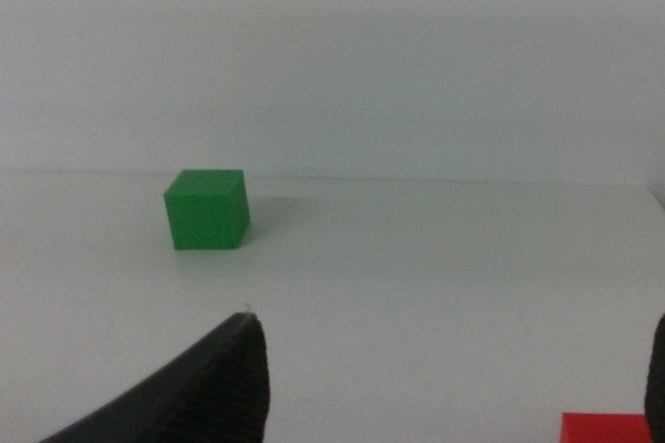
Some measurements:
The breadth of the green cube is about 2.5 in.
The camera depth at the green cube is 19.8 in.
